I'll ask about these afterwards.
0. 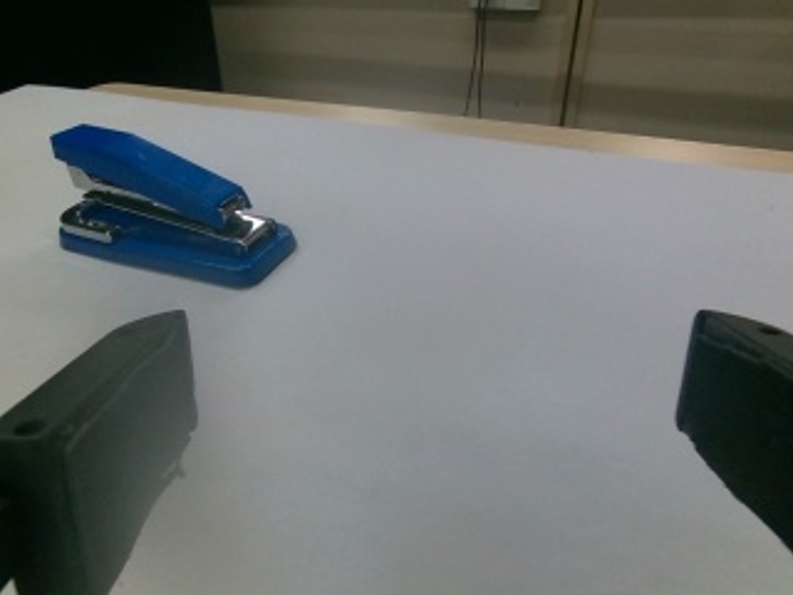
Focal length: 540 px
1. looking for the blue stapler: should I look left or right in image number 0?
Left.
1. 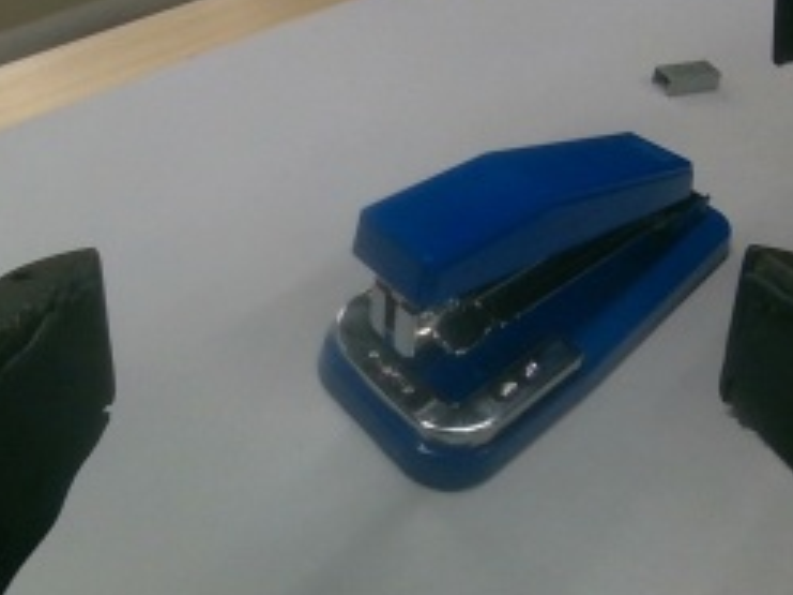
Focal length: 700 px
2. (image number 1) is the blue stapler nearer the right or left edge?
Right.
